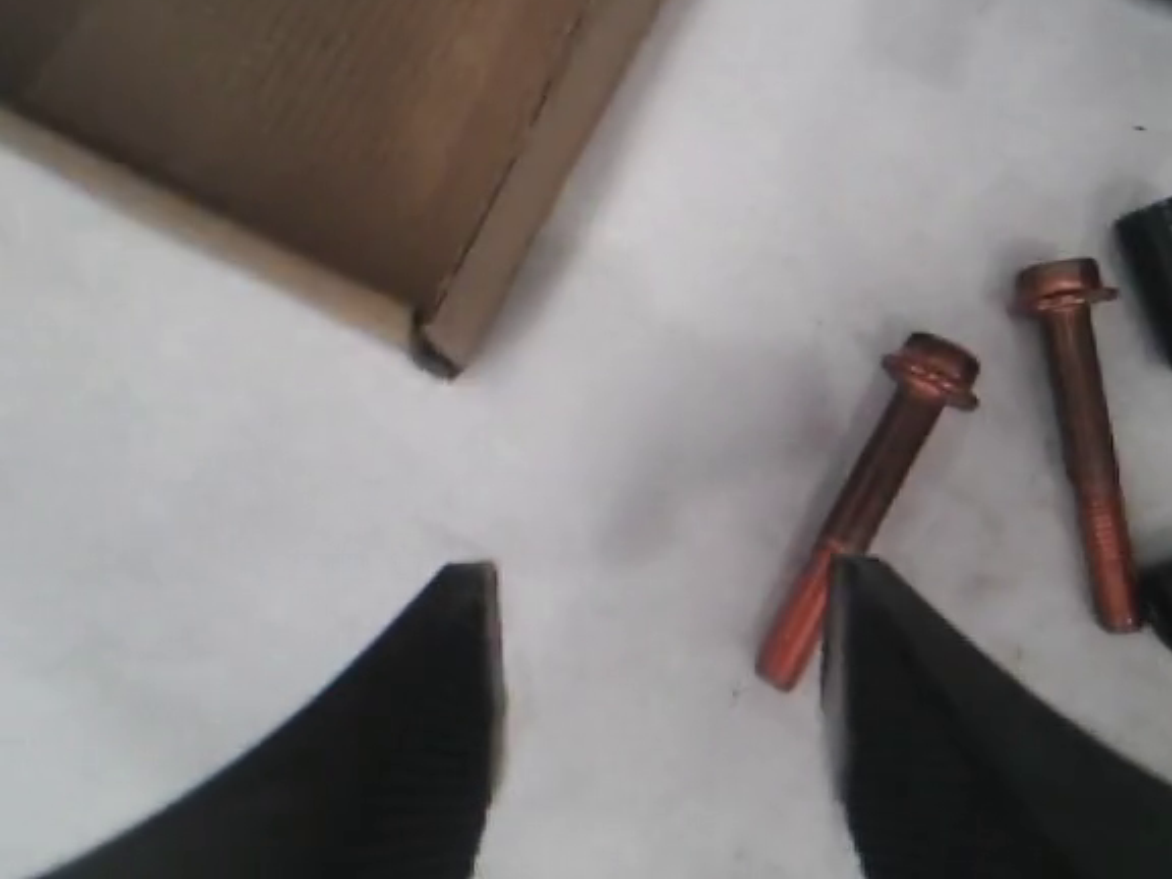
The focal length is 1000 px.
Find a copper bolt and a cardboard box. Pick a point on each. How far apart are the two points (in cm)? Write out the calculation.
Copper bolt: at (932, 371), depth ≈ 19.6 cm
Cardboard box: at (377, 84), depth ≈ 21.4 cm
Offset in the image plane ≈ 12.8 cm
Depth offset = 21.4 - 19.6 = 1.8 cm
Distance = √(offset in the image plane² + depth offset²) = √(12.8² + 1.8²) = 12.9 cm
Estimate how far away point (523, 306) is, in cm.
20.9
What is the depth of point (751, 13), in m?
0.220
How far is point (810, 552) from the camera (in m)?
0.205
